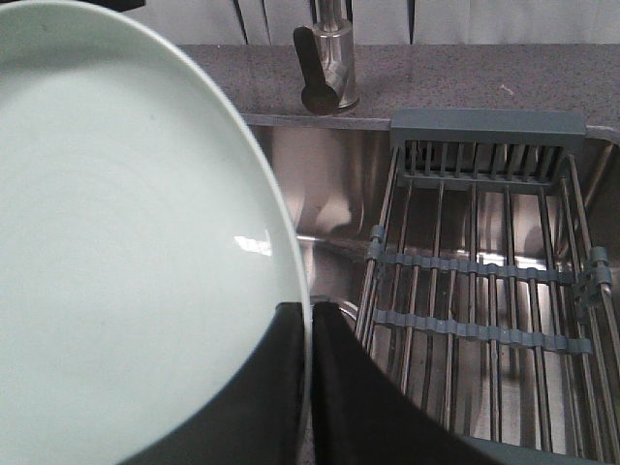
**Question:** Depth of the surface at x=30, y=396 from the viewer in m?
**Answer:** 0.163

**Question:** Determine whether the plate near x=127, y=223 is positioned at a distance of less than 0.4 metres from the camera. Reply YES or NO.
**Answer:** YES

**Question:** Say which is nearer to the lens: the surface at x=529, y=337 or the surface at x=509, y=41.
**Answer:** surface at x=529, y=337

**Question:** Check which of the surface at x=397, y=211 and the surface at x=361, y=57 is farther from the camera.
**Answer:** surface at x=361, y=57

